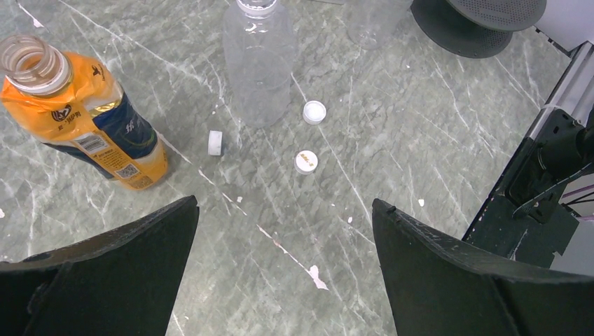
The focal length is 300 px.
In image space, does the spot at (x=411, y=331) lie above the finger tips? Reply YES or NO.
NO
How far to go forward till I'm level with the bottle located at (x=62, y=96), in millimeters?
roughly 69 mm
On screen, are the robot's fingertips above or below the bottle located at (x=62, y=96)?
below
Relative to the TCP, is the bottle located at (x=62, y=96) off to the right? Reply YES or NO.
NO
